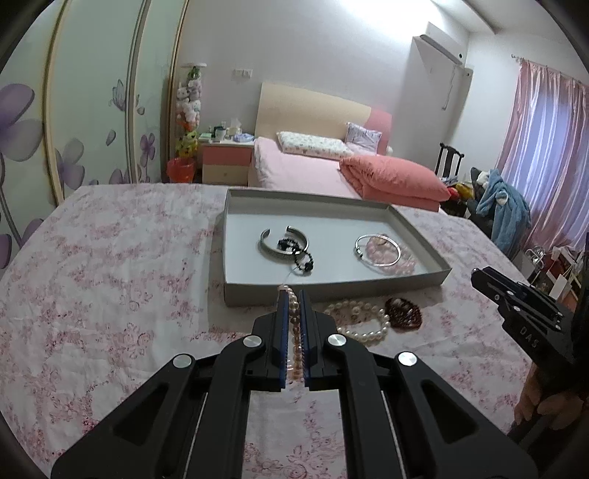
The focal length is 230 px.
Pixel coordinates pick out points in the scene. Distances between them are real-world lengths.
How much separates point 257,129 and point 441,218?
1916 millimetres

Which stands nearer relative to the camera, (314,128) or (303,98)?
(303,98)

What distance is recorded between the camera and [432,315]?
0.253 meters

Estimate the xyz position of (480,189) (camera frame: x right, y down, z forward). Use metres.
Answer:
(1.790, -0.475, 1.583)

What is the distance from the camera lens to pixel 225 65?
1.591 metres

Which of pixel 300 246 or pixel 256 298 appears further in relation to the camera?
pixel 300 246

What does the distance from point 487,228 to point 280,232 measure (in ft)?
6.914

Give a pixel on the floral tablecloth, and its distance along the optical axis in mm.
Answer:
(110, 276), 202 mm

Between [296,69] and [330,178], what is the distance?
4.161 ft

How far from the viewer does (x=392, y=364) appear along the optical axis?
6.3 centimetres

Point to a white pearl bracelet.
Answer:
(363,320)

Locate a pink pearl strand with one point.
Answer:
[293,324]

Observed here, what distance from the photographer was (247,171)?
195.4 centimetres

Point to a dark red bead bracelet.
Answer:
[403, 313]

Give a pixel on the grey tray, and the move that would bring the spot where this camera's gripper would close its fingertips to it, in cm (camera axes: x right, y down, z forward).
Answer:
(235, 290), offset (-5.4, 1.4, 7.4)

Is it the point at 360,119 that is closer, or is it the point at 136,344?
the point at 136,344

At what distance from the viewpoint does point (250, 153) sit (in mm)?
1856

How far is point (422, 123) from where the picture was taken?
2310 millimetres

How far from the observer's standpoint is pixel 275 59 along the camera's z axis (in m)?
1.658

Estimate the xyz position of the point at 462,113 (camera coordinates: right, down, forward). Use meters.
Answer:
(2.374, -1.770, 2.152)

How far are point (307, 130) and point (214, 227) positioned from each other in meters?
2.093

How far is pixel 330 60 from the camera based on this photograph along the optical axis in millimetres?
1743
